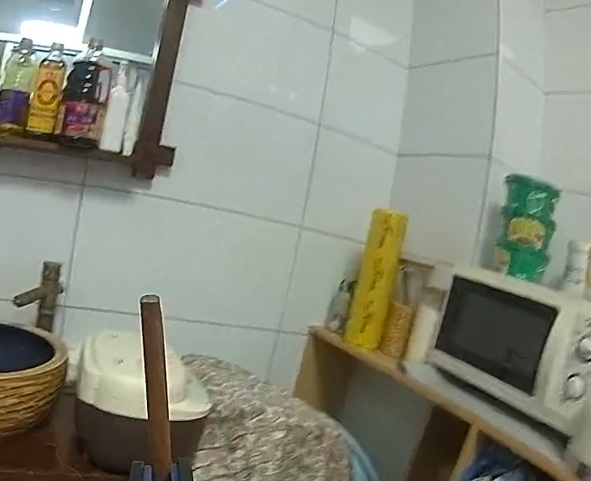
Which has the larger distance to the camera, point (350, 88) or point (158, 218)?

Point (350, 88)

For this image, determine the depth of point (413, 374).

About 1077 mm

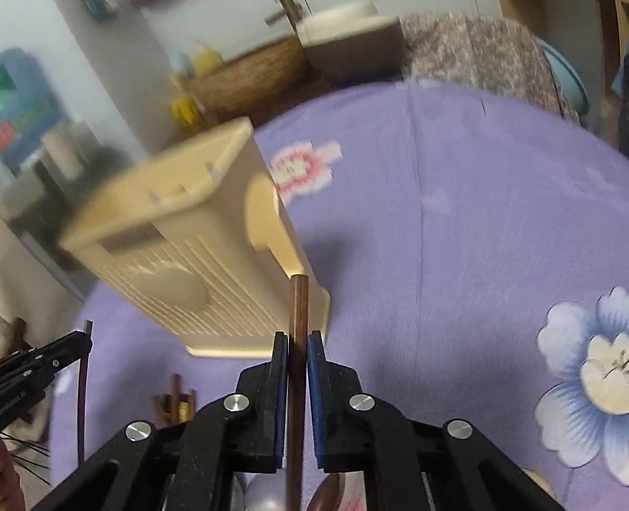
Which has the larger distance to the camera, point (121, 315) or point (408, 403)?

Point (121, 315)

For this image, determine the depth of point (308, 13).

About 873 mm

